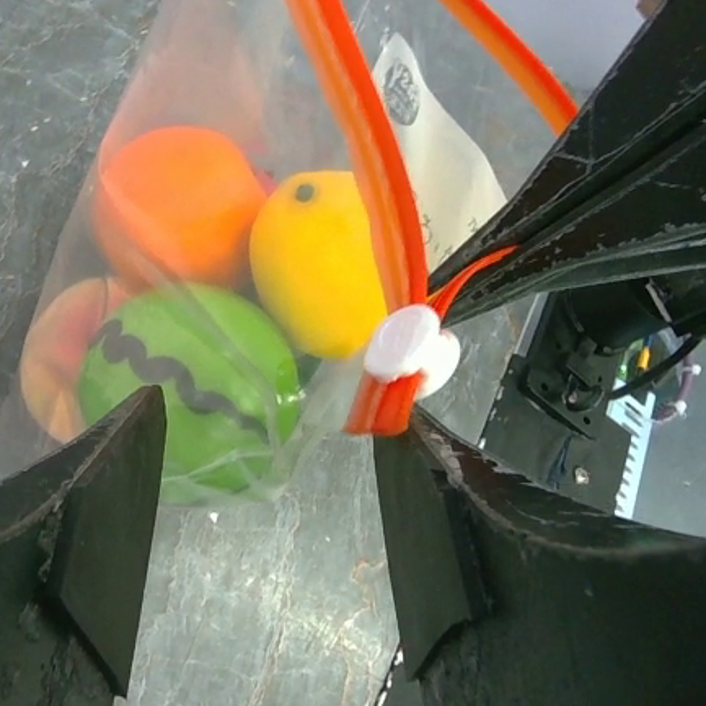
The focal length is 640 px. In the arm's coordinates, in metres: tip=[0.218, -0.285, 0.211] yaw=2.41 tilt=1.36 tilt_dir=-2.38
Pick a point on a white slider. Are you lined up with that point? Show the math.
White slider: at (408, 346)
Where the gripper would land, going straight down: (129, 520)
Gap right in the image ≈ 0.009 m
Gap up in the image ≈ -0.005 m, after correcting for the viewing angle (in raw pixels, the point is above the landing spot)
Image right, in the arm's axes = (cos(yaw), sin(yaw)) = (cos(2.41), sin(2.41)) = (-0.744, 0.668)
Image up, in the arm's axes = (-sin(yaw), cos(yaw)) = (-0.668, -0.744)
Move = gap right * image right + gap up * image up = 0.009 * (-0.744, 0.668) + (-0.005) * (-0.668, -0.744) = (-0.003, 0.010) m
Goal = tip + move = (0.218, -0.285) + (-0.003, 0.010) = (0.215, -0.275) m
Distance to move = sqrt((-0.003)^2 + 0.010^2) = 0.010 m
Lined up (within 0.02 m)? 0.010 < 0.02, so yes
